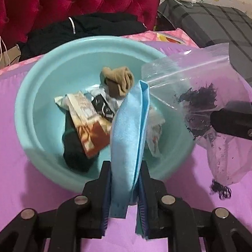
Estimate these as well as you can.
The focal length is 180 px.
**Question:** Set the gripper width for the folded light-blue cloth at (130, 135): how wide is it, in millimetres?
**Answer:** Roughly 21 mm

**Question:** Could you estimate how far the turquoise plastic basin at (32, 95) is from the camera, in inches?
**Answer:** Roughly 9.5 in

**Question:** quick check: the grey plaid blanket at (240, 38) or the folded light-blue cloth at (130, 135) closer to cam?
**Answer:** The folded light-blue cloth

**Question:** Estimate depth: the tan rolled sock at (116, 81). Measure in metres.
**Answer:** Roughly 0.286 m

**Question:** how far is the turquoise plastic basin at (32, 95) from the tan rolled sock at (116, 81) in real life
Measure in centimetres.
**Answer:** Roughly 13.9 cm

